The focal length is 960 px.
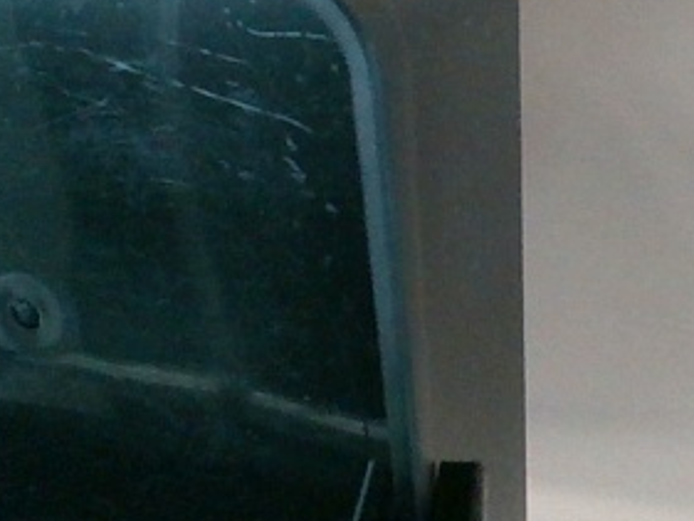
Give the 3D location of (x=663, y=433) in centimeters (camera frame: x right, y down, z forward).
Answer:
(12.2, 6.7, 36.3)

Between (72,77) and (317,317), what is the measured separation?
3.64 inches

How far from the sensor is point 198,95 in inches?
9.85

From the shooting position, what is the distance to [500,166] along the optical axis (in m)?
0.199

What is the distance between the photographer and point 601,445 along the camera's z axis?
0.377 meters

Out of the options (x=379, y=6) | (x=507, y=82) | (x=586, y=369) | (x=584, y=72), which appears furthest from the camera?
(x=586, y=369)

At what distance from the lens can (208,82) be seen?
0.247 metres

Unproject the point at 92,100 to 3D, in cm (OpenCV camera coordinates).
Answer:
(-6.8, -4.4, 26.8)

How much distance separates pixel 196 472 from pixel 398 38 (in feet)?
0.676

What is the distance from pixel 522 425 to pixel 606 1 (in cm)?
14.3

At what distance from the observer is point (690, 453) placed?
363 mm

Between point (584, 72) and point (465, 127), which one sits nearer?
point (465, 127)

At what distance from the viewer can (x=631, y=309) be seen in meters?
0.342

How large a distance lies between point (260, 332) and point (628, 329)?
144mm

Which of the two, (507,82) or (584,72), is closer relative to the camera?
(507,82)

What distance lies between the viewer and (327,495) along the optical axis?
11.36 inches

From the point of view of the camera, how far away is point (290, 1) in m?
0.225

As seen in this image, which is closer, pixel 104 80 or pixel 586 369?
pixel 104 80

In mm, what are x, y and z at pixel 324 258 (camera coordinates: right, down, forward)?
(-5, -1, 258)

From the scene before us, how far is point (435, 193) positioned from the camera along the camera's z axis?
0.153 metres

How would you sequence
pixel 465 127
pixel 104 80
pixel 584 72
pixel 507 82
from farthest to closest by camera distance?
1. pixel 584 72
2. pixel 104 80
3. pixel 507 82
4. pixel 465 127

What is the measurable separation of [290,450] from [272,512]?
0.073 feet
